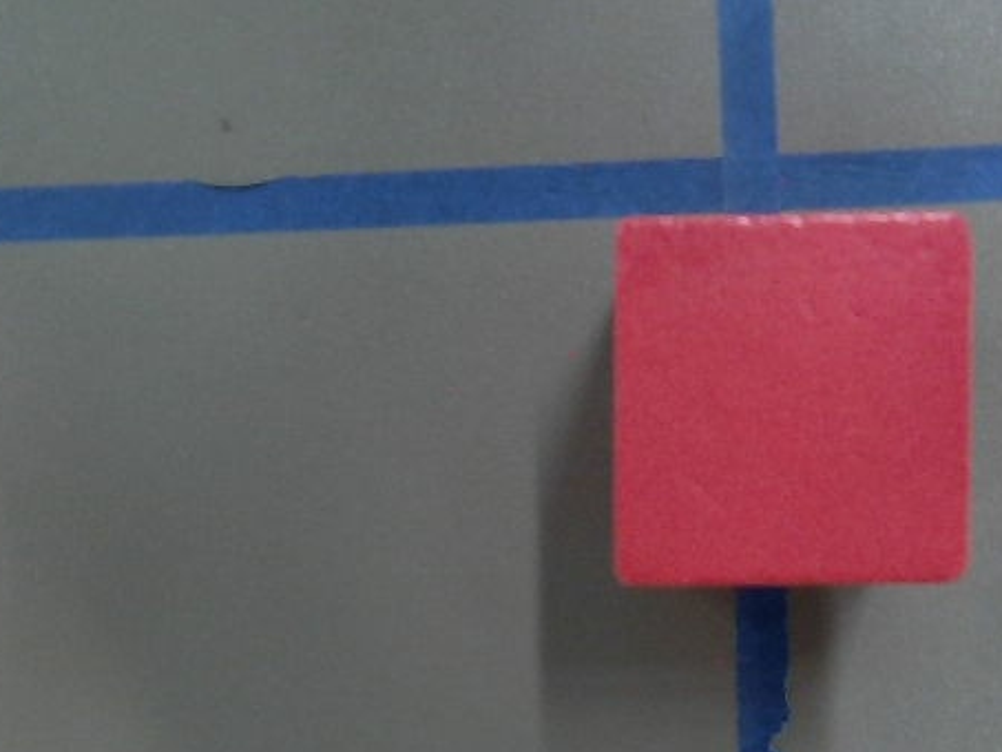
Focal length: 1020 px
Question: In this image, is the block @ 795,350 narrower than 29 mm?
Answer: No.

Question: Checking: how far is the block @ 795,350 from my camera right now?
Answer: Approx. 142 mm.

